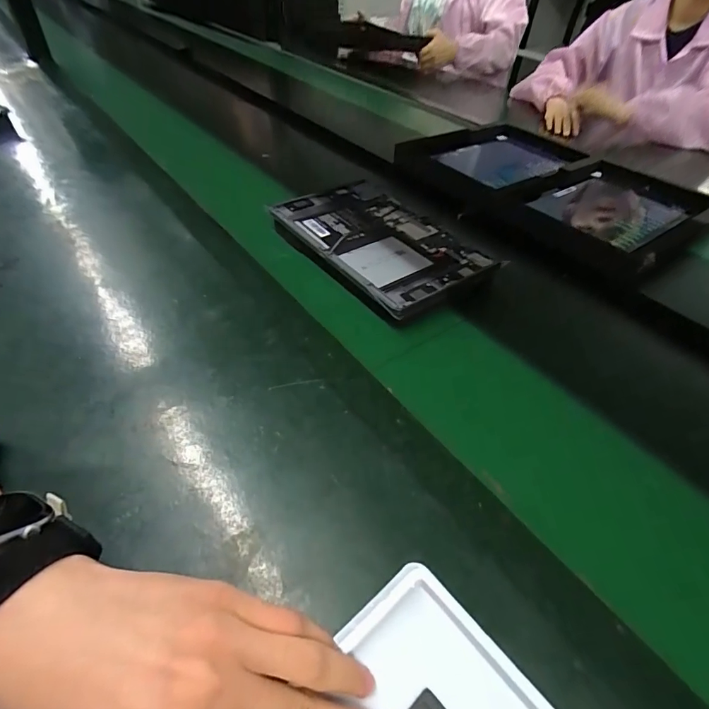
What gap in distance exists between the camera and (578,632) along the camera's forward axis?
0.243 meters

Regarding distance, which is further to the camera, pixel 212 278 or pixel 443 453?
pixel 212 278

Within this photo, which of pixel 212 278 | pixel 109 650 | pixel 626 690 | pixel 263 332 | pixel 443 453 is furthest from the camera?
pixel 212 278

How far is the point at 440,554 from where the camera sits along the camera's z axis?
0.267 metres

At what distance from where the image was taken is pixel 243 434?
32.7 centimetres

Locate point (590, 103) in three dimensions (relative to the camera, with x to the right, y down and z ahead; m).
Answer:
(0.506, -0.539, 0.897)

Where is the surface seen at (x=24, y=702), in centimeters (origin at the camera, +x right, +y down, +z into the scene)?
(-12.6, 13.3, 15.9)

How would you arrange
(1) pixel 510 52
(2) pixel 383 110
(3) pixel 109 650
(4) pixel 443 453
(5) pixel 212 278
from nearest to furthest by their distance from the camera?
(3) pixel 109 650 < (4) pixel 443 453 < (5) pixel 212 278 < (2) pixel 383 110 < (1) pixel 510 52

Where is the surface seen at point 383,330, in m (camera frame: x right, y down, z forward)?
(0.030, -0.025, 0.437)

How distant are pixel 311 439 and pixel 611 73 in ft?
4.603

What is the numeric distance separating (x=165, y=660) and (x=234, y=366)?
0.236 metres

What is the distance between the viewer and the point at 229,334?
1.314 feet

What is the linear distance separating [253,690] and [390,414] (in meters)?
0.203

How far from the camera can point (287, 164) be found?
104.4 centimetres

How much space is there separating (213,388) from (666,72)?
1461 mm

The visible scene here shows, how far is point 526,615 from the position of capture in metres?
0.249

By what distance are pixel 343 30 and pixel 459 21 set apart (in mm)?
453

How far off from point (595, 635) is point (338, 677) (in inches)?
6.09

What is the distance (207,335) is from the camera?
0.401m

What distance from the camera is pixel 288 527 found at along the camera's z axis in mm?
281

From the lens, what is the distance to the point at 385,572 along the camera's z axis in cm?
26.1

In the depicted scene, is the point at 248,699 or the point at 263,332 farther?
the point at 263,332
